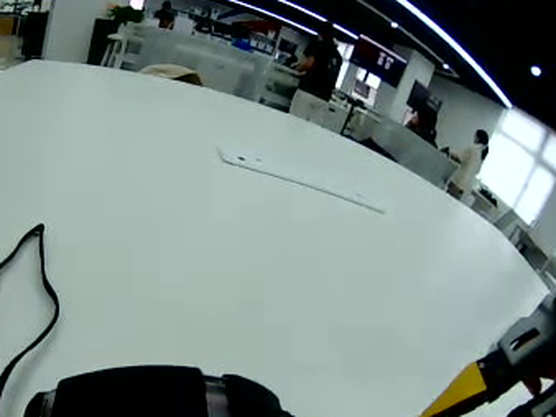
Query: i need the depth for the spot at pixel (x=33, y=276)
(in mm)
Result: 167 mm
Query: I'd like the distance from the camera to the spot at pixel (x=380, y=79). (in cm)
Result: 383.8 cm
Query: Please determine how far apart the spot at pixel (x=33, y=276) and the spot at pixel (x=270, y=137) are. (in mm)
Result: 585 mm
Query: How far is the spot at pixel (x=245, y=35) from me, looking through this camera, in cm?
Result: 562.3 cm
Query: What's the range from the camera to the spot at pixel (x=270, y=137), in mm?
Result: 706 mm
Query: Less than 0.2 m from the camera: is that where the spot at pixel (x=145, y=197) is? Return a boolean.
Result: false
